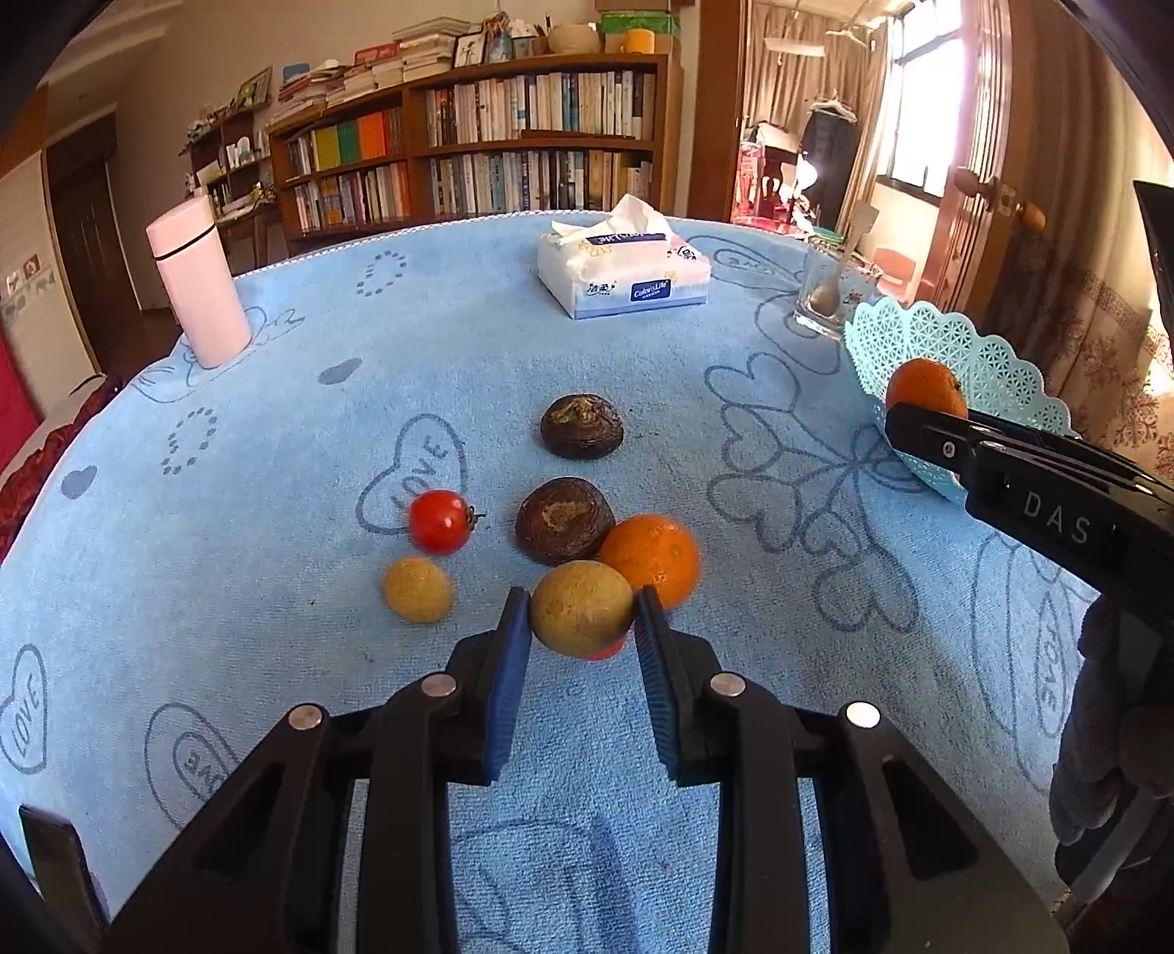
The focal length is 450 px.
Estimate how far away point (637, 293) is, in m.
0.33
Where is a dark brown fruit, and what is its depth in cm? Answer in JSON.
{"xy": [563, 519], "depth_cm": 18.5}
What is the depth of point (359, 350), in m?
0.30
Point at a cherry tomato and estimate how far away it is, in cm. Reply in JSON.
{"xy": [441, 522], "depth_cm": 18.1}
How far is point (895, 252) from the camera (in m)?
2.05
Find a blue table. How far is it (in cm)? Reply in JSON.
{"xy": [221, 514], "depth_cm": 19.4}
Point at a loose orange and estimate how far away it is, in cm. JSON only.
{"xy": [650, 560], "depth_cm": 16.1}
